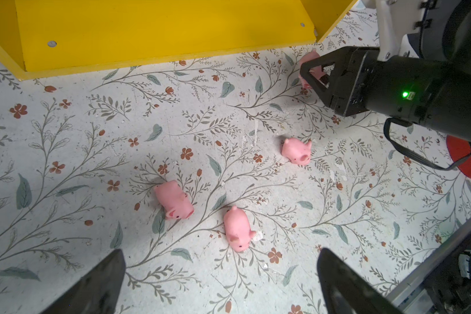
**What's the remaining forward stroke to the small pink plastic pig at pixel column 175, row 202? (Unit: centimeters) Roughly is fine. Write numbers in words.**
ten centimetres

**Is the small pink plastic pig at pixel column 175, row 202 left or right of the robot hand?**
left

